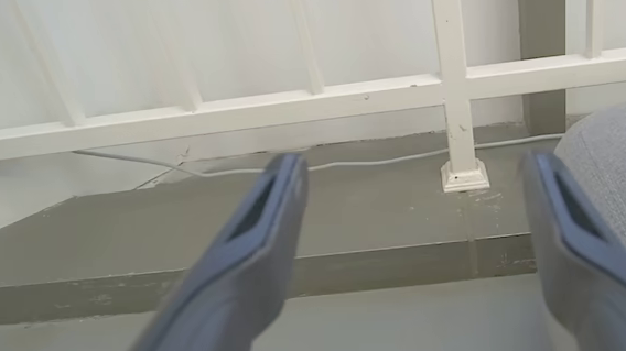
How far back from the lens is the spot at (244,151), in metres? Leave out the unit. 1.168
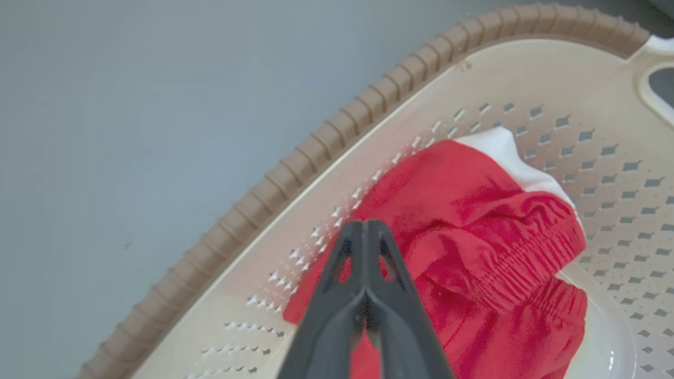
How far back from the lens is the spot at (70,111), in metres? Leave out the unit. 0.294
